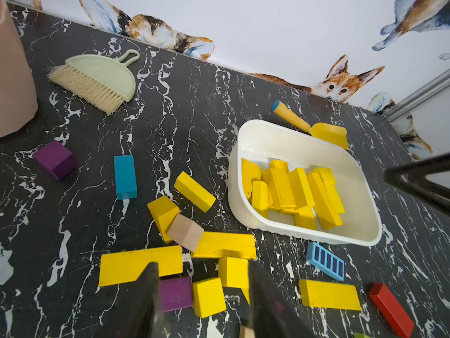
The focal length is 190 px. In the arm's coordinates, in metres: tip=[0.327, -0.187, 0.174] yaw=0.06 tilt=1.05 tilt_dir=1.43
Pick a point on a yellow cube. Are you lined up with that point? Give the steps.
Yellow cube: pixel (207, 297)
Where the gripper would land, going straight down: (160, 280)
Offset right in the image ≈ 0.049 m
Offset up in the image ≈ -0.016 m
Image right, in the arm's axes = (cos(yaw), sin(yaw)) = (cos(0.06), sin(0.06)) = (0.998, 0.060)
Image up, in the arm's axes = (-sin(yaw), cos(yaw)) = (-0.060, 0.998)
Move = offset right × image right + offset up × image up = 0.049 × (0.998, 0.060) + (-0.016) × (-0.060, 0.998) = (0.050, -0.013) m
New position = tip + move = (0.327, -0.187) + (0.050, -0.013) = (0.377, -0.200) m
Distance to move = √(0.050² + (-0.013)²) = 0.052 m
Lined up (within 0.02 m)? 0.052 ≥ 0.02, so no
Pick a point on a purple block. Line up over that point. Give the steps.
Purple block: pixel (175, 293)
Where the gripper would land, going straight down: (160, 280)
Offset right in the image ≈ 0.016 m
Offset up in the image ≈ -0.013 m
Image right, in the arm's axes = (cos(yaw), sin(yaw)) = (cos(0.06), sin(0.06)) = (0.998, 0.060)
Image up, in the arm's axes = (-sin(yaw), cos(yaw)) = (-0.060, 0.998)
Move = offset right × image right + offset up × image up = 0.016 × (0.998, 0.060) + (-0.013) × (-0.060, 0.998) = (0.017, -0.012) m
New position = tip + move = (0.327, -0.187) + (0.017, -0.012) = (0.344, -0.199) m
Distance to move = √(0.017² + (-0.012)²) = 0.021 m
Lined up to begin with (within 0.02 m)? 0.021 ≥ 0.02, so no
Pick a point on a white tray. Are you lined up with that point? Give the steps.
White tray: pixel (262, 140)
Where the gripper would land, going straight down: (160, 280)
Offset right in the image ≈ 0.149 m
Offset up in the image ≈ 0.201 m
Image right, in the arm's axes = (cos(yaw), sin(yaw)) = (cos(0.06), sin(0.06)) = (0.998, 0.060)
Image up, in the arm's axes = (-sin(yaw), cos(yaw)) = (-0.060, 0.998)
Move = offset right × image right + offset up × image up = 0.149 × (0.998, 0.060) + 0.201 × (-0.060, 0.998) = (0.137, 0.210) m
New position = tip + move = (0.327, -0.187) + (0.137, 0.210) = (0.464, 0.023) m
Distance to move = √(0.137² + 0.210²) = 0.251 m
Lined up (within 0.02 m)? 0.251 ≥ 0.02, so no
